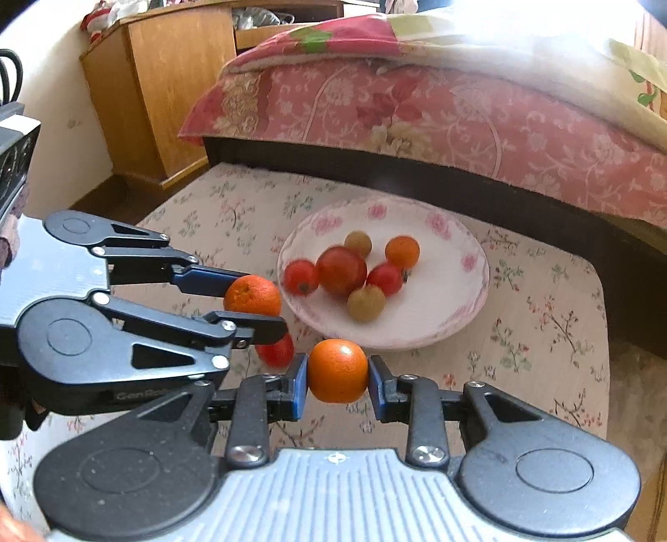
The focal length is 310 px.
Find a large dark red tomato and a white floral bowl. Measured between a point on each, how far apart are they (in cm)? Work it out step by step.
Large dark red tomato: at (341, 268), depth ≈ 24.7 cm
White floral bowl: at (445, 290), depth ≈ 26.2 cm
Difference across the image ≈ 9.4 cm
Depth difference = 26.2 - 24.7 = 1.5 cm
Distance = sqrt(difference across the image^2 + depth difference^2) = sqrt(9.4^2 + 1.5^2) = 9.5 cm
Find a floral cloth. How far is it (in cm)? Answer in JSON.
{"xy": [536, 341], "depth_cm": 22.7}
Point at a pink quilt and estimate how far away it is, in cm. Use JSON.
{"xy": [508, 132], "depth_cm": 26.7}
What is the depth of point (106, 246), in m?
0.14
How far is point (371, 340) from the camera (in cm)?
22.4
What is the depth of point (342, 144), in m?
0.37
